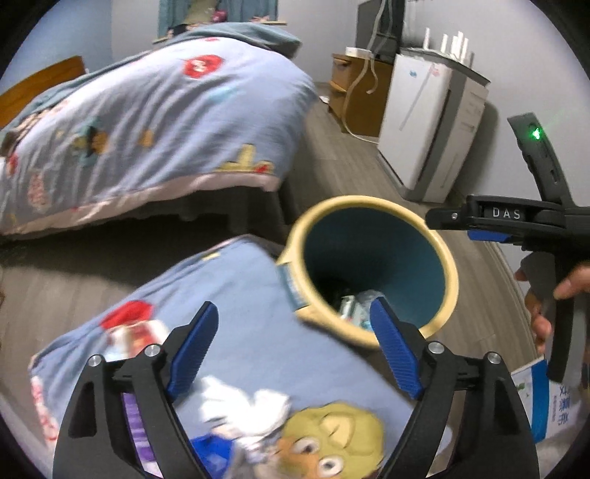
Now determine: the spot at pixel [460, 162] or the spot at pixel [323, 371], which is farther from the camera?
The spot at pixel [460, 162].
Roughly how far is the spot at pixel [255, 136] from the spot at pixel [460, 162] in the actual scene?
84.7 cm.
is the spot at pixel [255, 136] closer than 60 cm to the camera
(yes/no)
Yes.
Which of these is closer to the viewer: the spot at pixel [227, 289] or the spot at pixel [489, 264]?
The spot at pixel [227, 289].
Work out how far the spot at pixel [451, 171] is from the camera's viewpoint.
72.4 cm.
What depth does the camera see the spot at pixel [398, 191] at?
87.4 cm.
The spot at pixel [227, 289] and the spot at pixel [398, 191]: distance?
83.7 cm.
